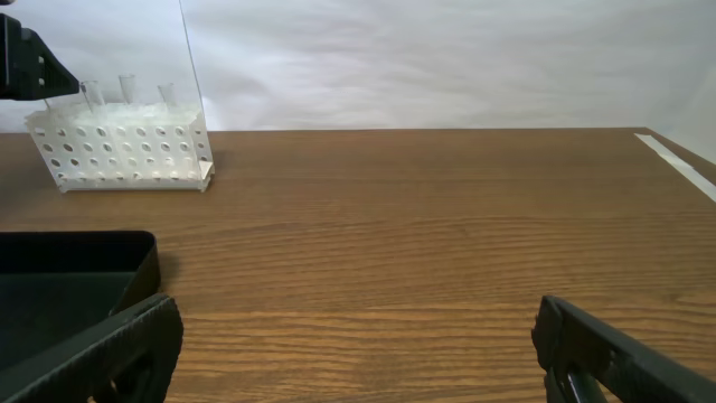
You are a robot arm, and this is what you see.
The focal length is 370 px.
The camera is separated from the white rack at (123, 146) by 16.4 inches.
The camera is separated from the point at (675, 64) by 23.7 inches.
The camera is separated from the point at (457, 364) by 10.6 inches.
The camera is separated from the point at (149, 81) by 22.0 inches.
